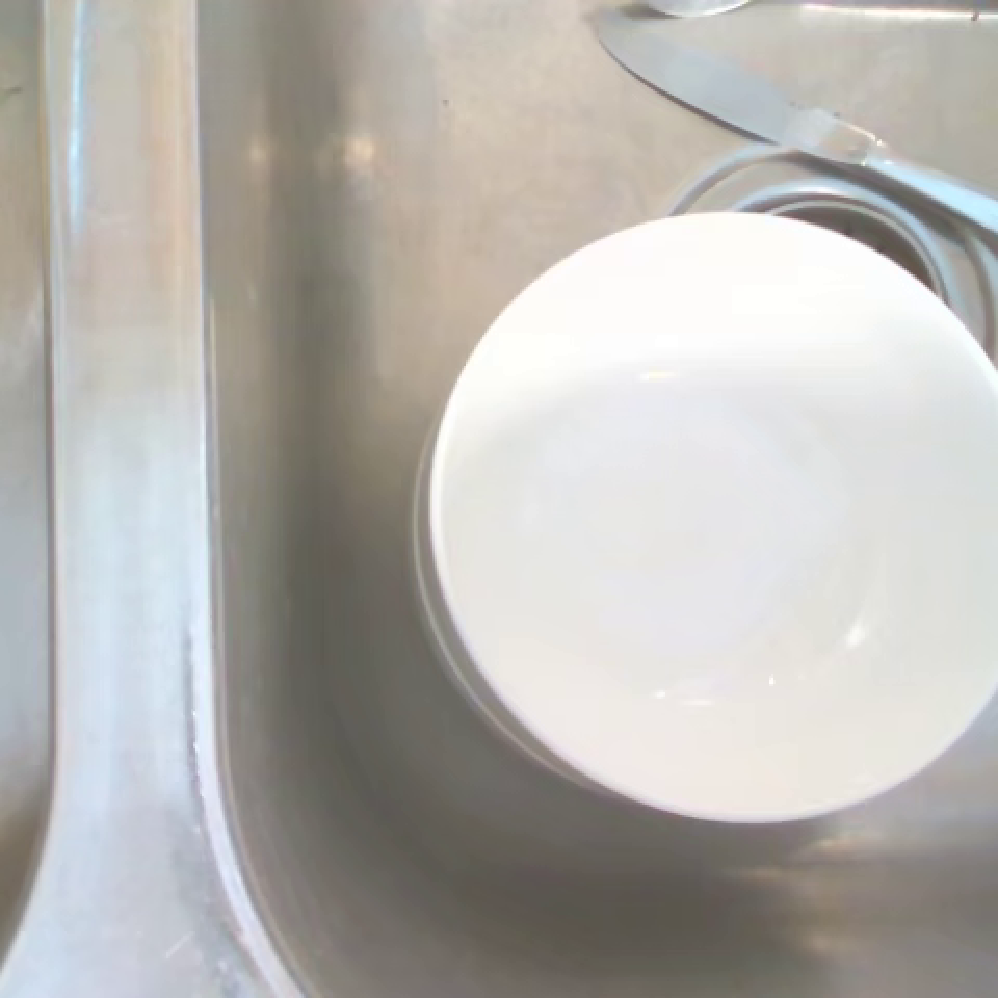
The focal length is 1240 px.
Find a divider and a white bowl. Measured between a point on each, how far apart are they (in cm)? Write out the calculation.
Divider: pixel (125, 543), depth ≈ 22.3 cm
White bowl: pixel (716, 520), depth ≈ 34.5 cm
Gap in the image plane ≈ 14.1 cm
Depth gap = 34.5 − 22.3 = 12.2 cm
Distance = √(gap in the image plane² + depth gap²) = √(14.1² + 12.2²) = 18.6 cm
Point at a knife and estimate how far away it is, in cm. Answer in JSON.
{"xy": [770, 104], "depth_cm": 41.9}
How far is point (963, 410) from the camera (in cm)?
32.7
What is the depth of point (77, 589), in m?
0.222
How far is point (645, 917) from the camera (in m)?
0.398
